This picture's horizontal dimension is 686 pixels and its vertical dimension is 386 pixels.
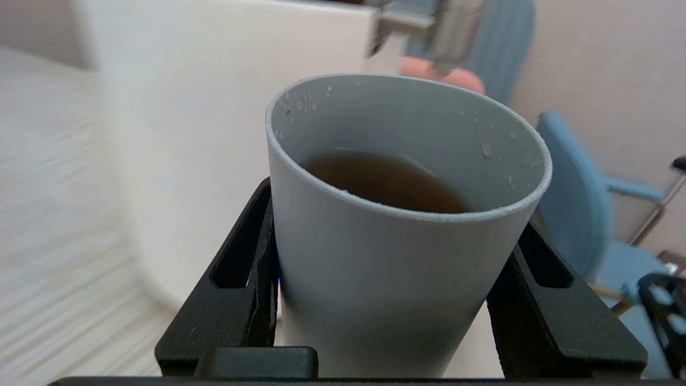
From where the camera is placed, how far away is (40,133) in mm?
530

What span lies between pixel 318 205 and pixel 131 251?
0.362 m

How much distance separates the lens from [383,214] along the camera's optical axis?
6.3cm

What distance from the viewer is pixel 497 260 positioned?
0.075 metres

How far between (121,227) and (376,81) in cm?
37.8

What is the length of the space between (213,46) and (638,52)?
1273 millimetres

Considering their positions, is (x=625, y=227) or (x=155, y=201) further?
(x=625, y=227)

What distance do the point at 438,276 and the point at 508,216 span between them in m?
0.018

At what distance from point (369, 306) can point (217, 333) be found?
0.105ft

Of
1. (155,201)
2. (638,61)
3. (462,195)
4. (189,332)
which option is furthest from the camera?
(638,61)

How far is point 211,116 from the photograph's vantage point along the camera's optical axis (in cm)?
20.5

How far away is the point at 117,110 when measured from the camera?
23.2 centimetres

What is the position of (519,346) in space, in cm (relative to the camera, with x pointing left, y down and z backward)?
(-3.9, 3.3, -7.8)

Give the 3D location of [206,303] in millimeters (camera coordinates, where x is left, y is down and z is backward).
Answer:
(29, 23, -75)

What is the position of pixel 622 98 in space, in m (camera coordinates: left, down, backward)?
(-0.851, -0.301, -1.065)

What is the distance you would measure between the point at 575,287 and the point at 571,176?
2.606ft

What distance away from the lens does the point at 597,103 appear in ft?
3.578

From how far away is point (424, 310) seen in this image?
3.05 inches

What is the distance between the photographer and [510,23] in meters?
1.045

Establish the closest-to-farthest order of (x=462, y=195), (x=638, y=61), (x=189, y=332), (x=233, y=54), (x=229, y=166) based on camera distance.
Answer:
(x=189, y=332) → (x=462, y=195) → (x=233, y=54) → (x=229, y=166) → (x=638, y=61)

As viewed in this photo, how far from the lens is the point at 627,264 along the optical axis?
1076mm

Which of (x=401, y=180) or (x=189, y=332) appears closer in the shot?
(x=189, y=332)

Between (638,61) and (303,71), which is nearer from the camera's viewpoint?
(303,71)
